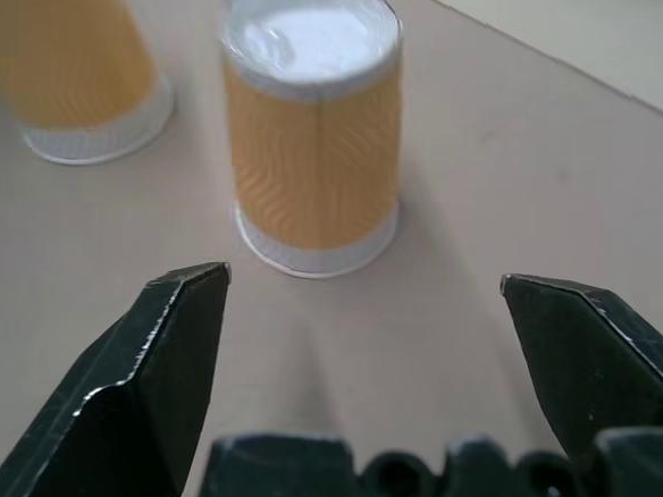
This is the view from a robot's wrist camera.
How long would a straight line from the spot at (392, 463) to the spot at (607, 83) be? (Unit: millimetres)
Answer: 306
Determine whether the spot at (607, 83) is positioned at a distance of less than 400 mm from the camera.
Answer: yep
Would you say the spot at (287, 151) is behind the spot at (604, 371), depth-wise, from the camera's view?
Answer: yep
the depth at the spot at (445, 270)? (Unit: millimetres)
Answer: 196
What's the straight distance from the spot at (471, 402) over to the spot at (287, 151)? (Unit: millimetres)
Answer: 110
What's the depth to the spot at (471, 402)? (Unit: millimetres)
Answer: 161
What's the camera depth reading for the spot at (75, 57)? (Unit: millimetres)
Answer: 183
